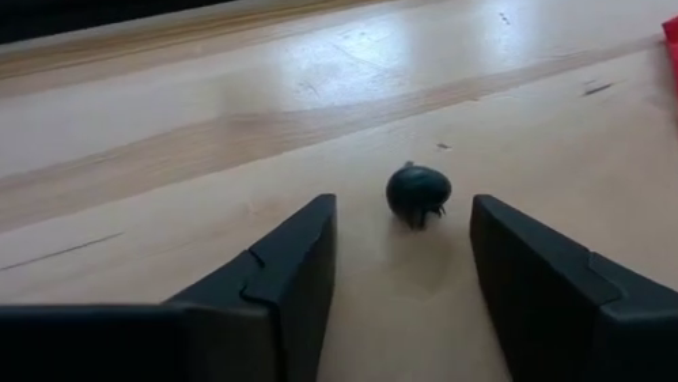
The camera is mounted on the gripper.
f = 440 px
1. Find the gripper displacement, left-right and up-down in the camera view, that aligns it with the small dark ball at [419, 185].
right 1 mm / up 8 mm
